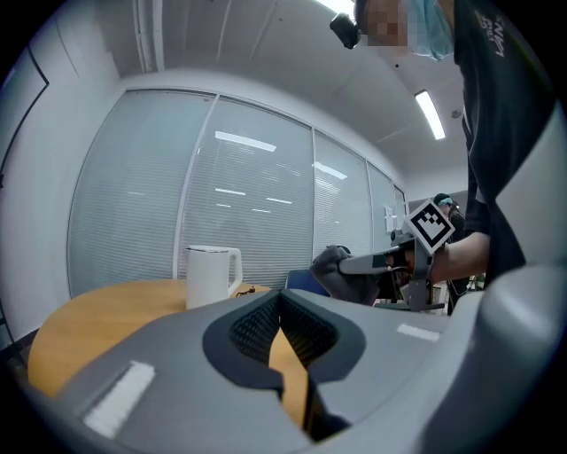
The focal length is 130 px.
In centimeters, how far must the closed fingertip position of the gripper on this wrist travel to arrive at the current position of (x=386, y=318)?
7.5

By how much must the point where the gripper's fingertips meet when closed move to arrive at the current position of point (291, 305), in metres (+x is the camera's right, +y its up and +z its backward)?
(-0.002, -0.006, 0.020)

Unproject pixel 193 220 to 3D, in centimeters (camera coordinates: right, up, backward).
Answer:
(-61.7, 3.2, -82.5)

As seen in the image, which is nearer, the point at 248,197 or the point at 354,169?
the point at 248,197

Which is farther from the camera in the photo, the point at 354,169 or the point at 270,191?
the point at 354,169

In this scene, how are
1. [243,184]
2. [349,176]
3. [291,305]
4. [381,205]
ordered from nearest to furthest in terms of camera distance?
[291,305] → [243,184] → [349,176] → [381,205]

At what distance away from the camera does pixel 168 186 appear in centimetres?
74.9

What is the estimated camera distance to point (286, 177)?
1182 mm

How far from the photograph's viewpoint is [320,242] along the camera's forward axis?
1289 mm

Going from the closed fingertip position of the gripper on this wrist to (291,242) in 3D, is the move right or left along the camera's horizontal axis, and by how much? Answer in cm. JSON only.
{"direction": "right", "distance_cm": 7.1}

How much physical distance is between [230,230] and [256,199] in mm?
310

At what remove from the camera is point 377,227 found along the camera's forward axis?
6.060 feet

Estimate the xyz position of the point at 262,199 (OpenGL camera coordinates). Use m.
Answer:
(-0.163, 0.211, -1.066)

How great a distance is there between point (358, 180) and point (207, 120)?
1930 millimetres

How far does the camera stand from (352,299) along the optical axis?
0.195 metres

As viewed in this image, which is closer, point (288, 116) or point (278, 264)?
point (278, 264)

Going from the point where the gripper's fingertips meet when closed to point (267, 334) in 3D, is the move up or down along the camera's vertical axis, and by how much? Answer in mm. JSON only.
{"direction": "down", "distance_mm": 31}

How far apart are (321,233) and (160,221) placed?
134.3cm

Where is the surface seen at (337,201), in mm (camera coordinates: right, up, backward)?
(636, 268, -1463)

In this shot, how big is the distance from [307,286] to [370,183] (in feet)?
6.190

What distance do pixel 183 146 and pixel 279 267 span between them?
4.045 ft

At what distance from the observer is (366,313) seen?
0.204 ft

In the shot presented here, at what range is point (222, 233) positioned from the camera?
2.972 feet

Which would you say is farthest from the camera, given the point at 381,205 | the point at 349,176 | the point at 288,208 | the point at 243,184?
the point at 381,205

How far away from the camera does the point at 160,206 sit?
71.7cm

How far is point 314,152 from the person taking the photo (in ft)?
4.511

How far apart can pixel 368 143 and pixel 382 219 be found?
4.738ft
